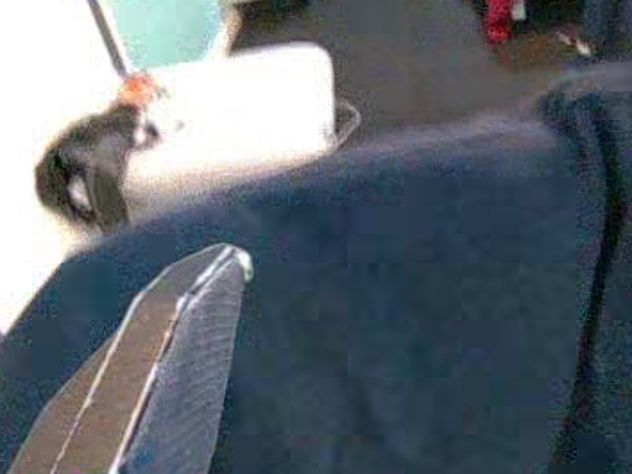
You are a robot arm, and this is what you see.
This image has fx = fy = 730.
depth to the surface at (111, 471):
7.2 centimeters
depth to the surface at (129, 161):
118.7 centimeters
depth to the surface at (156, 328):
8.7 centimeters
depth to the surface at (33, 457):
7.5 centimeters
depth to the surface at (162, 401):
8.0 centimeters
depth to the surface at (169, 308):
9.0 centimeters
